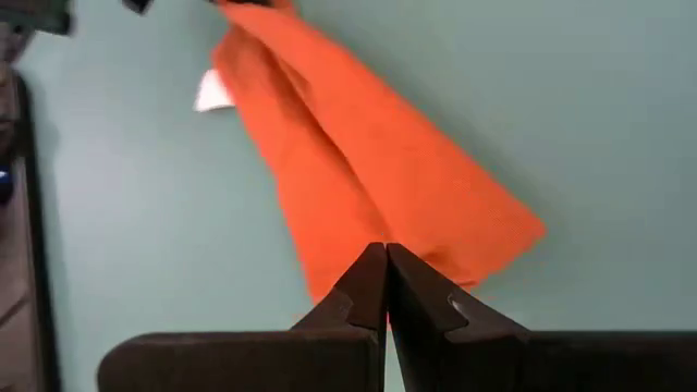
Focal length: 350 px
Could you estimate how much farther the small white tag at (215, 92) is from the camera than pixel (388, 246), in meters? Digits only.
0.171
